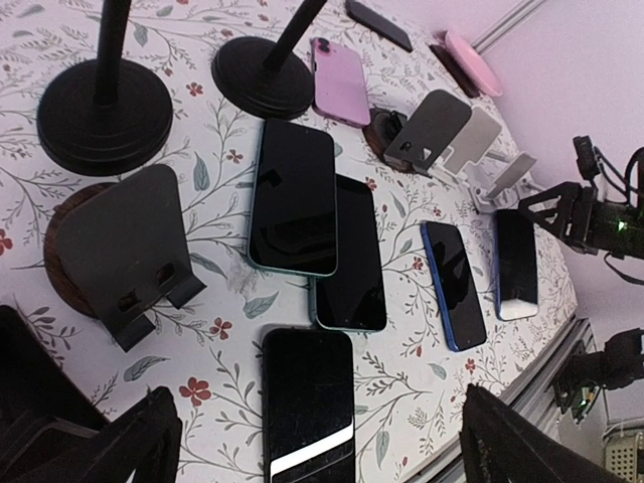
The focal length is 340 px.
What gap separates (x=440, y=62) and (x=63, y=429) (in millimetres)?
769

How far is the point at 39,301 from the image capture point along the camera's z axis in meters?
0.16

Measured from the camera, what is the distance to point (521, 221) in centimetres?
44.5

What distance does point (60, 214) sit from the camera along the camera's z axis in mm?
179

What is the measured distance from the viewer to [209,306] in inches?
8.69

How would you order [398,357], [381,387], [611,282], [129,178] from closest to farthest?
[129,178] < [381,387] < [398,357] < [611,282]

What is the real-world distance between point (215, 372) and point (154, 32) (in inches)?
12.51

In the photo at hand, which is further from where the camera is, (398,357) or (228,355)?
(398,357)

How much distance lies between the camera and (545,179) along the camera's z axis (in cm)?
68.4

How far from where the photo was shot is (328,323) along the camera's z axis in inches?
9.94

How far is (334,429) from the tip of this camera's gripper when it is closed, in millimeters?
158

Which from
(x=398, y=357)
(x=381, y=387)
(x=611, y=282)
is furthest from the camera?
(x=611, y=282)

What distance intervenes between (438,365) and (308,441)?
0.16 m

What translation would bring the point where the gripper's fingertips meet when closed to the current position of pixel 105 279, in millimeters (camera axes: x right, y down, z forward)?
(-107, -31, 54)

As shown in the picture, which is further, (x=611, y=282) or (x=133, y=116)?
(x=611, y=282)

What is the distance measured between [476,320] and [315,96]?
0.31 meters

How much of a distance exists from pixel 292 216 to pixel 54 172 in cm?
18.5

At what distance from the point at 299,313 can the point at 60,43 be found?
12.73 inches

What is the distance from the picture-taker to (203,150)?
0.858ft

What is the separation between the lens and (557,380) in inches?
16.95

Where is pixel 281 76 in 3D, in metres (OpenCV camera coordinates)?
(-0.038, -0.160, 0.318)

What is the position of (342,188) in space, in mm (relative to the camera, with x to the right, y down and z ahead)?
(22, -45, 317)

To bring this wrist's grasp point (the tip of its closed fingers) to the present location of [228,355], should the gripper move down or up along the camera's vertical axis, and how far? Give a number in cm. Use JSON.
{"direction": "down", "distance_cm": 2.8}

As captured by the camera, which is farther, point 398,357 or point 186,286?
point 398,357

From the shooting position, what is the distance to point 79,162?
0.19 metres

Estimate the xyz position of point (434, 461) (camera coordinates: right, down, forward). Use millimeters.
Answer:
(109, 212, 264)

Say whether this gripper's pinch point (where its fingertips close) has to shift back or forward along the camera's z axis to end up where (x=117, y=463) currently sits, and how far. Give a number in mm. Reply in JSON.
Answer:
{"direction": "back", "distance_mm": 35}
